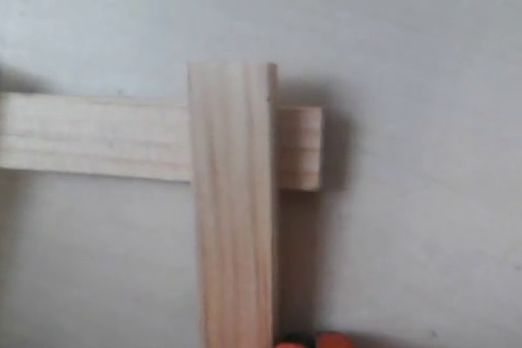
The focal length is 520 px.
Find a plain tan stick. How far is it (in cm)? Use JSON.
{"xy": [230, 92], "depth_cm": 9.9}
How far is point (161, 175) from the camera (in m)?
0.114
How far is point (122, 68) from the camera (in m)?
0.124
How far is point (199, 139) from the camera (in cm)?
10.3
